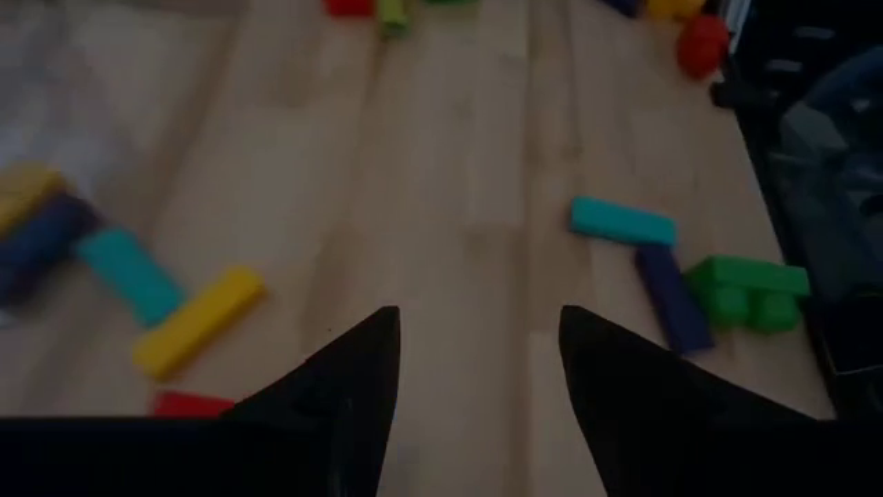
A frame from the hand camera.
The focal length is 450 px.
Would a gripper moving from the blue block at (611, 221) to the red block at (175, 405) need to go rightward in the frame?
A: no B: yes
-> A
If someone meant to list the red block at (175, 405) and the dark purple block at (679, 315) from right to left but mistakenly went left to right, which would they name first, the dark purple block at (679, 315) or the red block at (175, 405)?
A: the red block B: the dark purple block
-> A
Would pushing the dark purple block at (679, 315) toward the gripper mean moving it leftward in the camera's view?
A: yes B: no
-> A
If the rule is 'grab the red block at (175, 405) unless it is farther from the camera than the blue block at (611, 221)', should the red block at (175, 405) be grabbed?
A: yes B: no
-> A
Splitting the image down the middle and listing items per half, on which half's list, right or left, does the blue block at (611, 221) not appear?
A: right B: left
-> B
